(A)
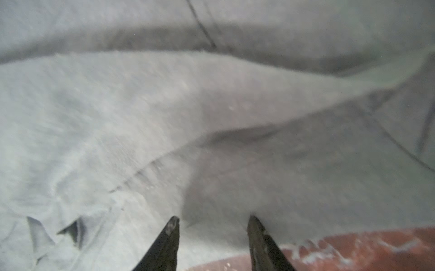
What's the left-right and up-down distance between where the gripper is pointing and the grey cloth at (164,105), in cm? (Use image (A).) left by 2.5cm, up by 6.3cm
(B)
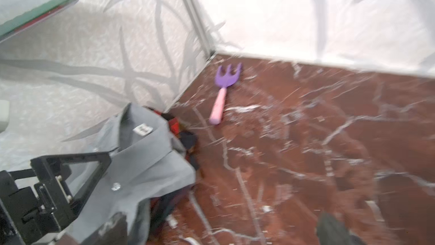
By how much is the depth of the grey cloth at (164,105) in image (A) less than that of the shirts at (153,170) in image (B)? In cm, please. 23.6cm
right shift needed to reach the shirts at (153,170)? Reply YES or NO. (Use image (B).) NO
